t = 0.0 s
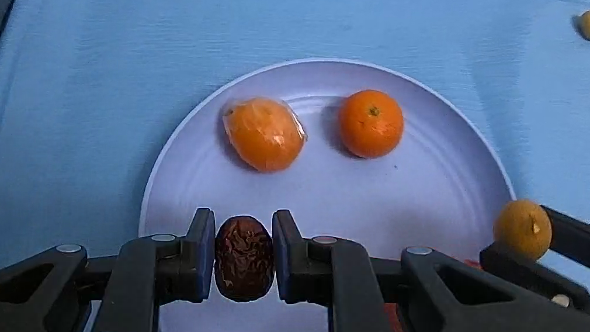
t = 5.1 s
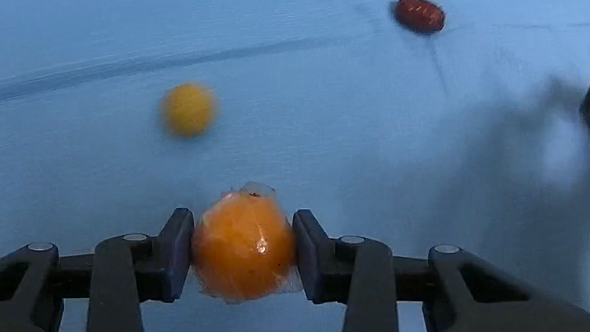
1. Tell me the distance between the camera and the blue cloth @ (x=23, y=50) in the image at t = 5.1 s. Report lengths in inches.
9.5 inches
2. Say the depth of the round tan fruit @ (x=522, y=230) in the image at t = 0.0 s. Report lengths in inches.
5.7 inches
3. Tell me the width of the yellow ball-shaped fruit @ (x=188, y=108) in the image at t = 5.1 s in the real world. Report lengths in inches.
1.1 inches
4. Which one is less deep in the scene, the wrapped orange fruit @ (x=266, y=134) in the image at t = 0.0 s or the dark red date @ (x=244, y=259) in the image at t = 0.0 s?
the dark red date
